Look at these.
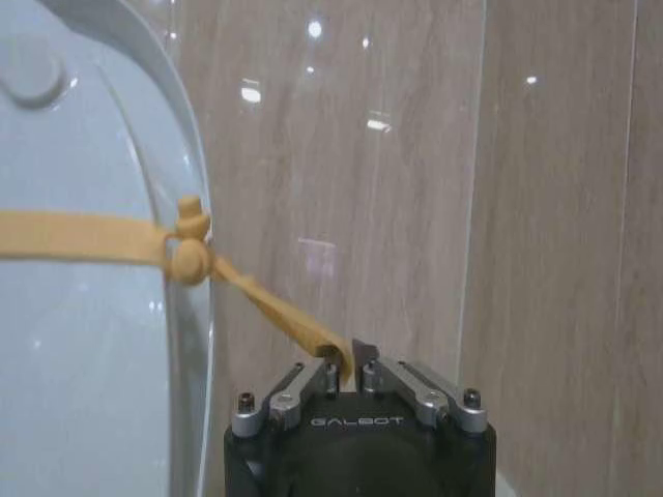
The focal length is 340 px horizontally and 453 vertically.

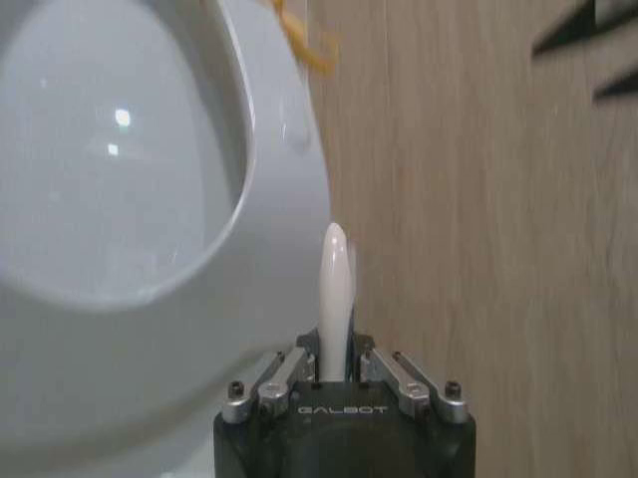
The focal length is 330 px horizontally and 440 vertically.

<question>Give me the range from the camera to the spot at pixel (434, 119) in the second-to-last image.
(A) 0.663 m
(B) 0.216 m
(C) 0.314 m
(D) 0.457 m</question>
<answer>(A)</answer>
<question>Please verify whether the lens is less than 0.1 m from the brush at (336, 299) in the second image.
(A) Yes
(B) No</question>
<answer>(B)</answer>
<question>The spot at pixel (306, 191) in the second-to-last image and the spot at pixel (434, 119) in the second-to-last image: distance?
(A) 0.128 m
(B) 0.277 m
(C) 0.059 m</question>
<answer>(B)</answer>
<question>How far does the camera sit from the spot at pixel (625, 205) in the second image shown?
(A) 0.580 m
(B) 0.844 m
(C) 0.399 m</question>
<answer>(C)</answer>
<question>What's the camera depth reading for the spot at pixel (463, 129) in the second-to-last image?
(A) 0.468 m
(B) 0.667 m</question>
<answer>(B)</answer>
